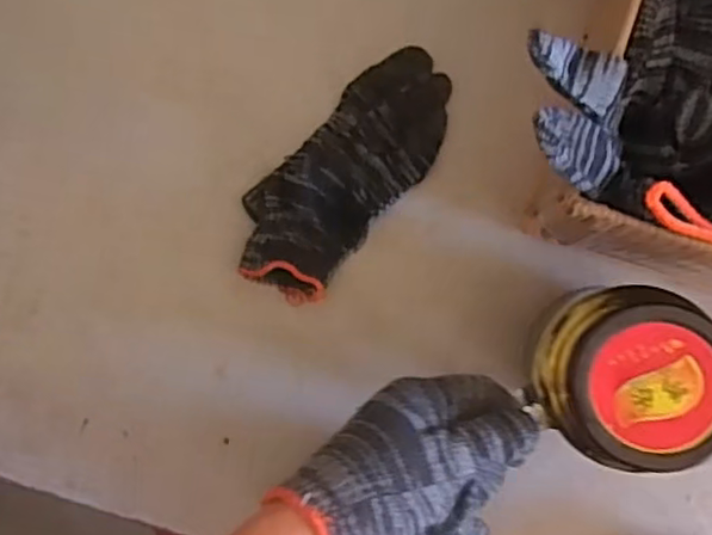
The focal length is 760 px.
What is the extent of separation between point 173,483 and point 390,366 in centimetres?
16.5

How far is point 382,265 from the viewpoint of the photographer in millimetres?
485

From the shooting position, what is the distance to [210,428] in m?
0.50

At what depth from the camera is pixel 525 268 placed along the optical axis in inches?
18.79

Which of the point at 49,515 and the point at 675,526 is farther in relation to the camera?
the point at 49,515

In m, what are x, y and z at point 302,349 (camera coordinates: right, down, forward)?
(-0.035, 0.053, 0.492)

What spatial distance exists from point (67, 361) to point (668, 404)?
37.5 centimetres

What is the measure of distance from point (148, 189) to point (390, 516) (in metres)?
0.28

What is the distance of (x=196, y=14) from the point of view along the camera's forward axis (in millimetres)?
499

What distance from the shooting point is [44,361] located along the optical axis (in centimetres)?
50.8

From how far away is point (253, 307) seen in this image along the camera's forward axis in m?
0.49

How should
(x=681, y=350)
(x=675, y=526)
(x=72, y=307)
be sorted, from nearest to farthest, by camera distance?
(x=681, y=350) → (x=675, y=526) → (x=72, y=307)

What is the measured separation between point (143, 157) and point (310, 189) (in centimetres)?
12.4

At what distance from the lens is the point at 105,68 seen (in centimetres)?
50.6

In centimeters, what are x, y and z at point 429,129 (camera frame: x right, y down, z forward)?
(4.6, -8.6, 47.4)

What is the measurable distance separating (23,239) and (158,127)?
0.13 m

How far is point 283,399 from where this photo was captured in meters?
0.49

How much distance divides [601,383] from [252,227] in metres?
0.25

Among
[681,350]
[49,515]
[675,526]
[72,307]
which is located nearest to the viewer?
[681,350]

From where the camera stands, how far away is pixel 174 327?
50.4 cm

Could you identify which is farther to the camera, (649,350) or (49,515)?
(49,515)

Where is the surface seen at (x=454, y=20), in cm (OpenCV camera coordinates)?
(6.2, -15.6, 48.3)

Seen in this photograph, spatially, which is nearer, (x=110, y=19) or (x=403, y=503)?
(x=403, y=503)
